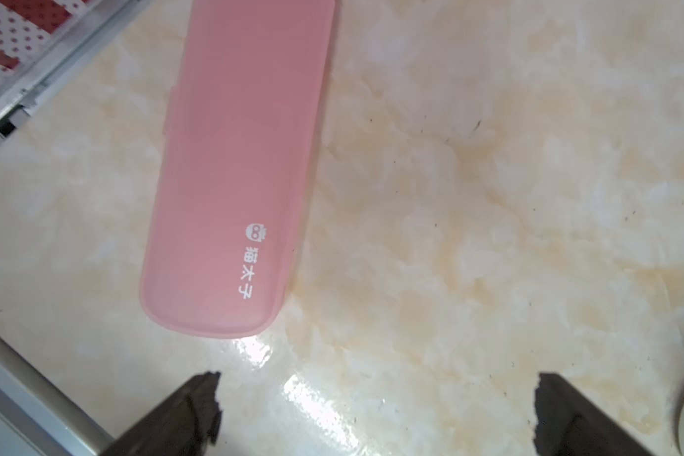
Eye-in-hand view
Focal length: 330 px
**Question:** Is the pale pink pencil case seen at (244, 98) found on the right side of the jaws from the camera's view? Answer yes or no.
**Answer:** No.

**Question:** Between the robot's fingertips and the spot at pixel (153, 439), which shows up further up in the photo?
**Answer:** In the photo, the robot's fingertips appear further up.

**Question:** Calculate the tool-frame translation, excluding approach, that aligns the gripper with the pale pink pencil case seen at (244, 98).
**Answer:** Go 7.0 centimeters to the left and 5.3 centimeters up.

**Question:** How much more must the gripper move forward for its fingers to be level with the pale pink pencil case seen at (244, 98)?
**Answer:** 12.5 centimeters in the pointing direction.

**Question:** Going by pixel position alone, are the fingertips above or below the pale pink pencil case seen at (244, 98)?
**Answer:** The fingertips appear below the pale pink pencil case seen at (244, 98) in the photo.

